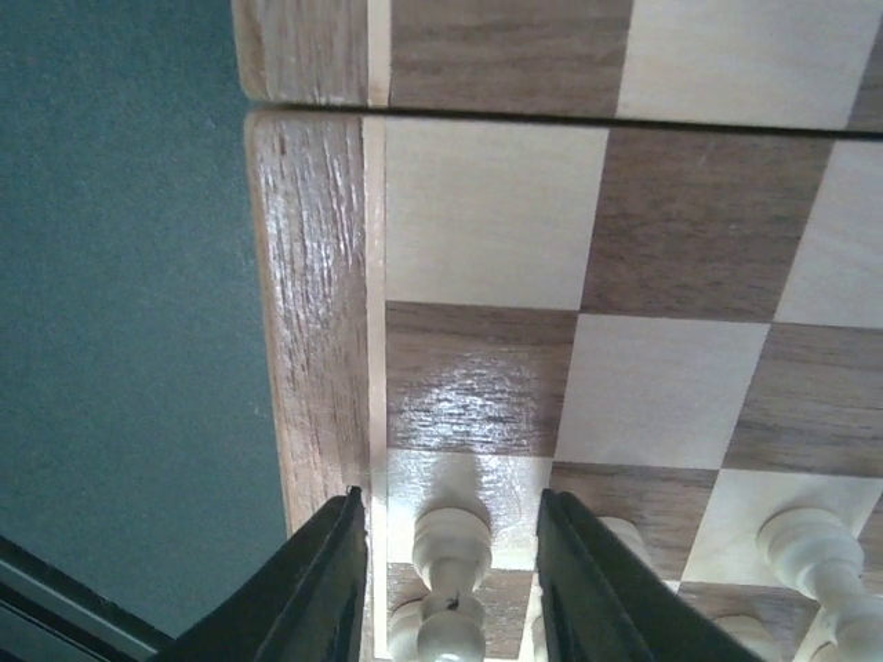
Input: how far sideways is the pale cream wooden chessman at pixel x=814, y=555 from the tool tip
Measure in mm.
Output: 64 millimeters to the right
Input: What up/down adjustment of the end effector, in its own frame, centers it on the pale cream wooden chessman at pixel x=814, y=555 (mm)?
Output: 5 millimeters down
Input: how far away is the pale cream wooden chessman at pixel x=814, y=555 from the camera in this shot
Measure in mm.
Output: about 94 millimeters
